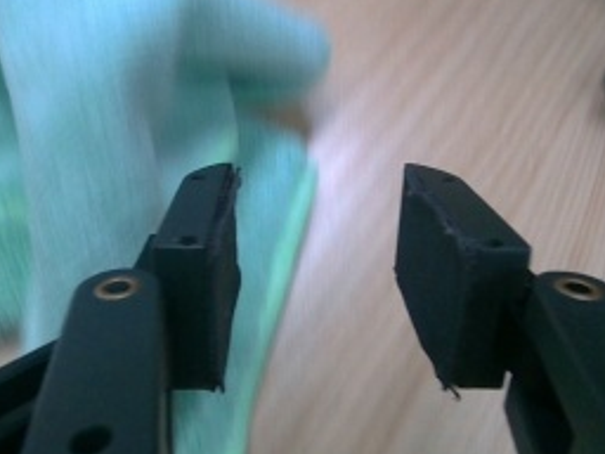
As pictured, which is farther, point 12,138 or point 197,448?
point 12,138

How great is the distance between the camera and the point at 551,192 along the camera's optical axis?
7.91 inches

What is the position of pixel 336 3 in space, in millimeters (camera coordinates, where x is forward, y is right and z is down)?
(237, 16, -104)

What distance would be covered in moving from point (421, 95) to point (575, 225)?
7.9cm

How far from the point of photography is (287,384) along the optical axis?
15.9cm

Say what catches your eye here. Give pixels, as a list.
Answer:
- cloth [57,133]

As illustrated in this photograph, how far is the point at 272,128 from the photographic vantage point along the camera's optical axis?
200mm

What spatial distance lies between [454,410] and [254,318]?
0.068m

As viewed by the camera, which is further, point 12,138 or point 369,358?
point 12,138

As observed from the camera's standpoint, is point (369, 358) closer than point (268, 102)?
Yes

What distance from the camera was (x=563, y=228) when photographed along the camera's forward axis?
0.637ft

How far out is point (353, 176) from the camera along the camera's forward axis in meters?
0.195

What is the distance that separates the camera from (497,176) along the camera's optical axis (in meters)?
0.202

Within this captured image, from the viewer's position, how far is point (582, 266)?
18.8 cm

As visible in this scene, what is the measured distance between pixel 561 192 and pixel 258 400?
13.9cm

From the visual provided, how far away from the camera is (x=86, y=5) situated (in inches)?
4.71

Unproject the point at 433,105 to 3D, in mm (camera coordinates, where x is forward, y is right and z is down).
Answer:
(215, 55, -51)
